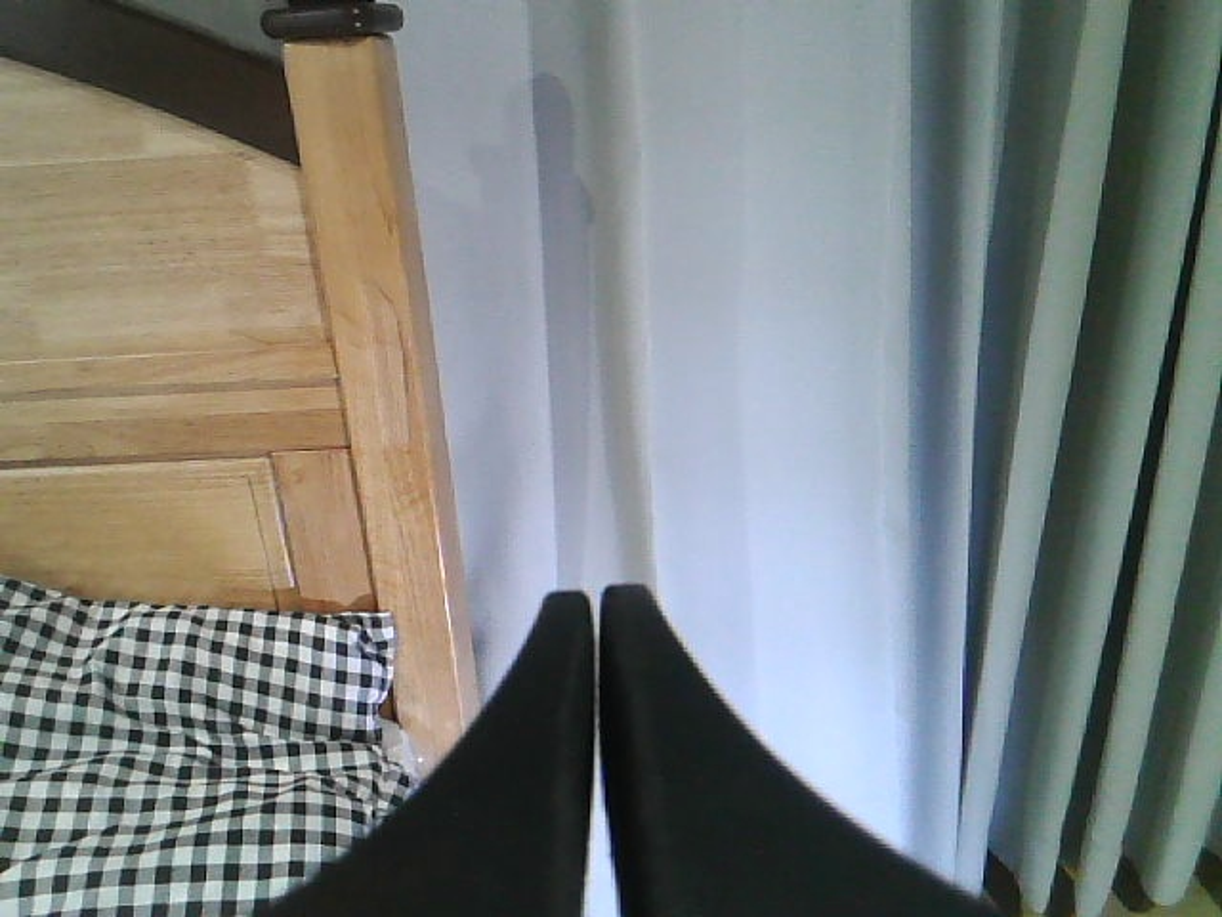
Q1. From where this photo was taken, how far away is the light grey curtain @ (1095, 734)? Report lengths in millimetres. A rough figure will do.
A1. Around 1040 millimeters.

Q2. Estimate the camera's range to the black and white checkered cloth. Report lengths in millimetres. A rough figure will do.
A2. Around 695 millimeters.

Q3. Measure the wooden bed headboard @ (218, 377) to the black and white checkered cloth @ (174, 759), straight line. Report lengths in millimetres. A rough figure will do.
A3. Around 281 millimeters.

